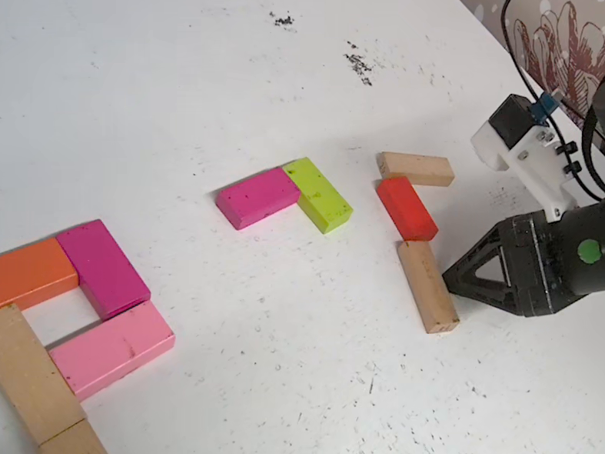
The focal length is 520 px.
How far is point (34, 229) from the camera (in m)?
0.327
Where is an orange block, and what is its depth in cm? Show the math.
Location: (10, 277)
Edge pixels: (0, 255), (18, 308)
Size in the image = sqrt((18 - 0)^2 + (308 - 255)^2) = 56 px
Physical size ≈ 3.2 cm
Depth = focal length * physical size / size in the image = 520 * 3.2 / 56 = 29.7 cm
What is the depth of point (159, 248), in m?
0.355
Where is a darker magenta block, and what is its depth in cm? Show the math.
Location: (104, 265)
Edge pixels: (75, 226), (128, 309)
Size in the image = sqrt((128 - 75)^2 + (309 - 226)^2) = 98 px
Physical size ≈ 6.2 cm
Depth = focal length * physical size / size in the image = 520 * 6.2 / 98 = 32.9 cm
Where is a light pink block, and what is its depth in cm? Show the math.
Location: (115, 348)
Edge pixels: (99, 324), (128, 374)
Size in the image = sqrt((128 - 99)^2 + (374 - 324)^2) = 58 px
Physical size ≈ 3.2 cm
Depth = focal length * physical size / size in the image = 520 * 3.2 / 58 = 28.7 cm
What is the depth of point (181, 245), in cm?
36.3
